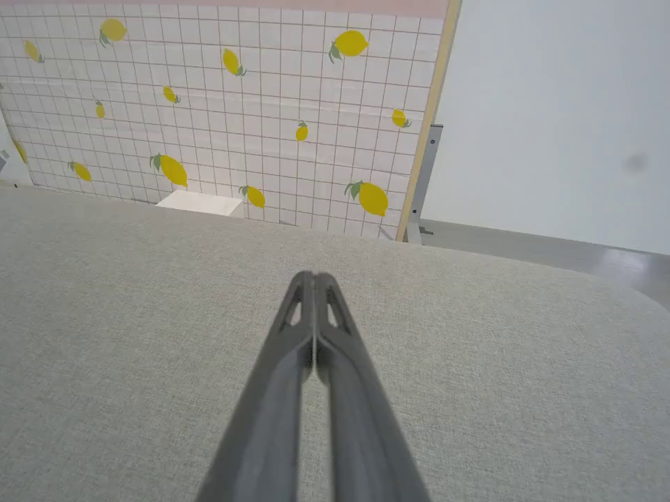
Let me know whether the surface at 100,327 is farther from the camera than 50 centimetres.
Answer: no
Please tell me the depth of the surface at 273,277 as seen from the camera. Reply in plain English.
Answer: It's roughly 35.7 centimetres from the lens.
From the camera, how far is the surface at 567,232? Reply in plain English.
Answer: I'd estimate 111.8 centimetres.
